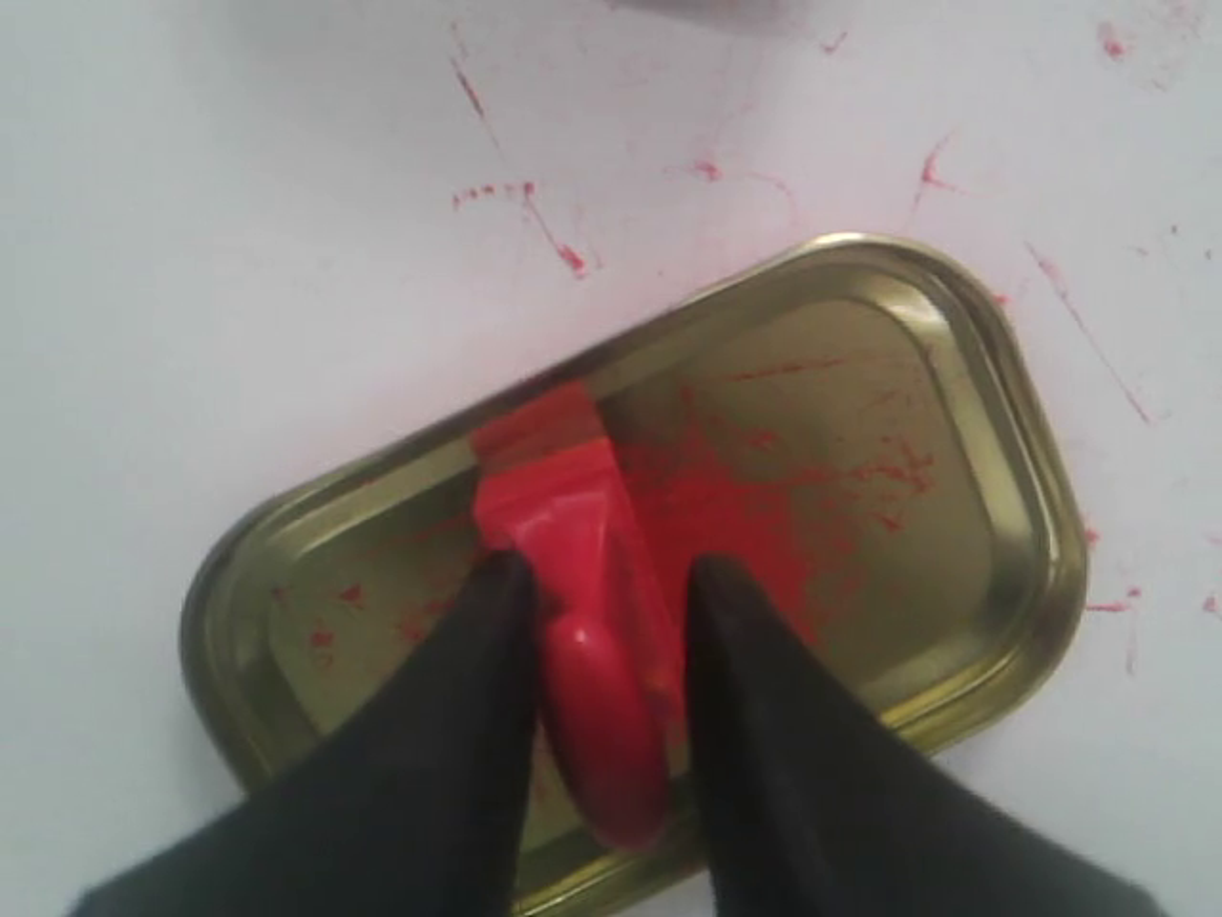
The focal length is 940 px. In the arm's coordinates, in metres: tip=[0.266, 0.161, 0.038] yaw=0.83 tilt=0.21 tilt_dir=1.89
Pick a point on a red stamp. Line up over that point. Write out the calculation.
Red stamp: at (564, 516)
Spot straight below the gripper: (604, 668)
Error right in the image ≈ -0.005 m
Error up in the image ≈ 0.017 m
Image right, in the arm's axes = (cos(yaw), sin(yaw)) = (cos(0.83), sin(0.83)) = (0.675, 0.738)
Image up, in the arm's axes = (-sin(yaw), cos(yaw)) = (-0.738, 0.675)
Move = error right * image right + error up * image up = -0.005 * (0.675, 0.738) + 0.017 * (-0.738, 0.675) = (-0.016, 0.008) m
Goal = tip + move = (0.266, 0.161) + (-0.016, 0.008) = (0.250, 0.169) m
Distance to move = sqrt((-0.016)^2 + 0.008^2) = 0.018 m
Lined up before moving (within 0.02 m)? 0.018 < 0.02, so yes
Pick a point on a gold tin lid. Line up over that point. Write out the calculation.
Gold tin lid: at (917, 438)
Spot straight below the gripper: (604, 668)
Error right in the image ≈ 0.057 m
Error up in the image ≈ 0.022 m
Image right, in the arm's axes = (cos(yaw), sin(yaw)) = (cos(0.83), sin(0.83)) = (0.675, 0.738)
Image up, in the arm's axes = (-sin(yaw), cos(yaw)) = (-0.738, 0.675)
Move = error right * image right + error up * image up = 0.057 * (0.675, 0.738) + 0.022 * (-0.738, 0.675) = (0.022, 0.057) m
Goal = tip + move = (0.266, 0.161) + (0.022, 0.057) = (0.288, 0.218) m
Distance to move = sqrt(0.022^2 + 0.057^2) = 0.061 m
Lined up before moving (within 0.02 m)? 0.061 >= 0.02, so no
